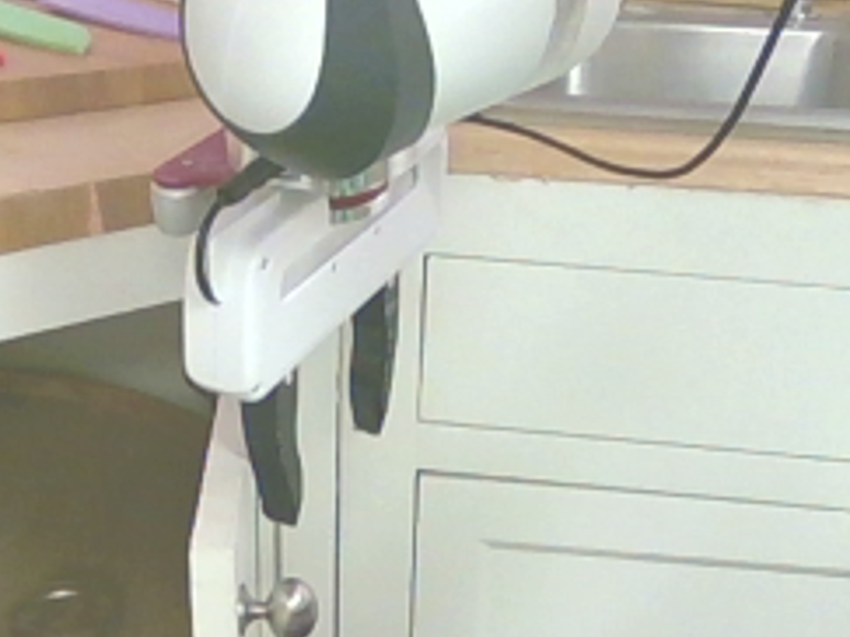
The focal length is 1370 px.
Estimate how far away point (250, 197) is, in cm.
57.7
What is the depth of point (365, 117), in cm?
44.2
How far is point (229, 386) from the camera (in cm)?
58.8
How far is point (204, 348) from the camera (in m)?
0.58
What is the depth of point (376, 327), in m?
0.71
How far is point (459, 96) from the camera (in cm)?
47.0
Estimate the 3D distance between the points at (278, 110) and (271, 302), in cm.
14.9
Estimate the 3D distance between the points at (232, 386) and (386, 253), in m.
0.13
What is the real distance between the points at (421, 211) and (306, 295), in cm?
11.6
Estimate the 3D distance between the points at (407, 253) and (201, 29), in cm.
25.8
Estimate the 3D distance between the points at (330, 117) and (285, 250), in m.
0.15
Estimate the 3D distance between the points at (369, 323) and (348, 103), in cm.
28.0
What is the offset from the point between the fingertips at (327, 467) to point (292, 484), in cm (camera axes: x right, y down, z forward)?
-1.6, 0.8, -5.4
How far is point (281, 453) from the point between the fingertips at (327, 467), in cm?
7.0
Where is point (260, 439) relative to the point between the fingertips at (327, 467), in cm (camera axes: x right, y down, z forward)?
-3.1, -1.4, -6.6
